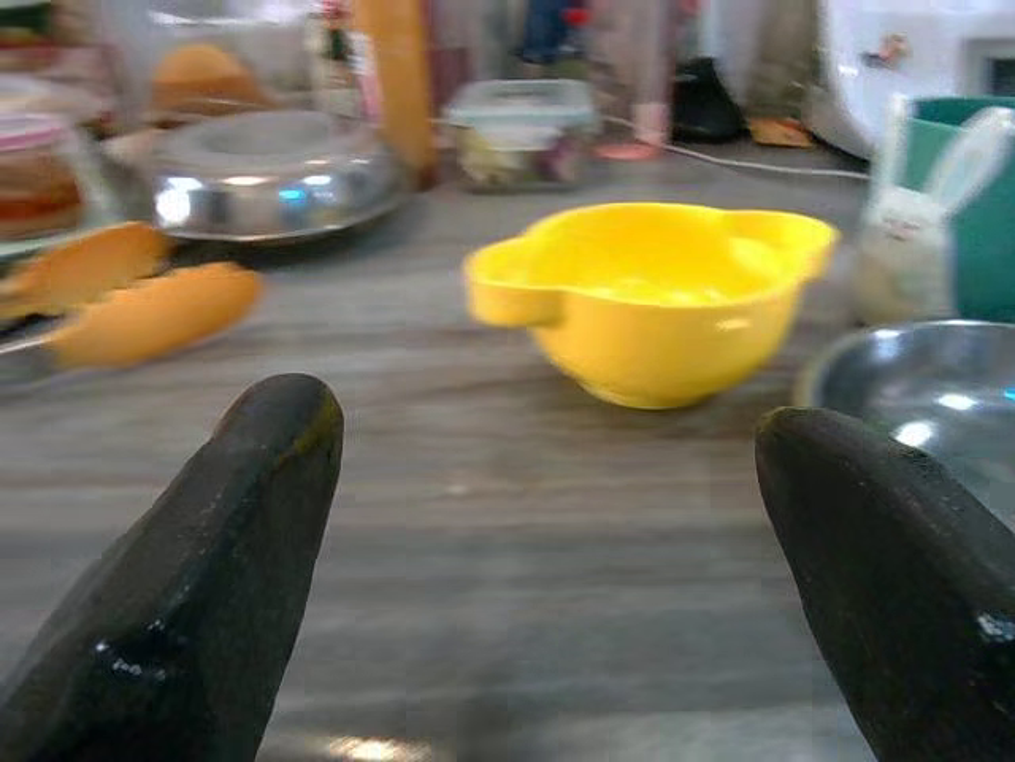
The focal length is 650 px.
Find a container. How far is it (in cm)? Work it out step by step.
Pixel: (524, 130)
Edge pixels: (456, 137), (596, 133)
Apparent span = √((596 - 456)² + (137 - 133)²) = 140 px
Real span ≈ 10.5 cm
Depth = focal length × real span / apparent span = 650 × 10.5 / 140 = 48.8 cm
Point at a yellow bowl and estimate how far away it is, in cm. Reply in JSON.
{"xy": [685, 318], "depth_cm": 20.6}
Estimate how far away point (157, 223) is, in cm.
38.3
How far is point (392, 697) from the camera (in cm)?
15.9
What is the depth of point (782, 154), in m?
0.57
